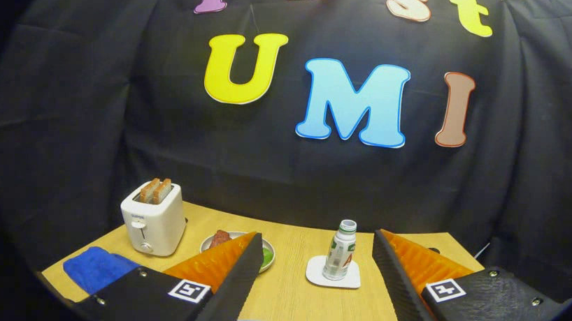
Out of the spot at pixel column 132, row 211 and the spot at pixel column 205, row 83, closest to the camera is the spot at pixel column 132, row 211.
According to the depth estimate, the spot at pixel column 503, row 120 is 55.9 cm from the camera.
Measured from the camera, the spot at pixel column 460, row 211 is 66.4 cm away.
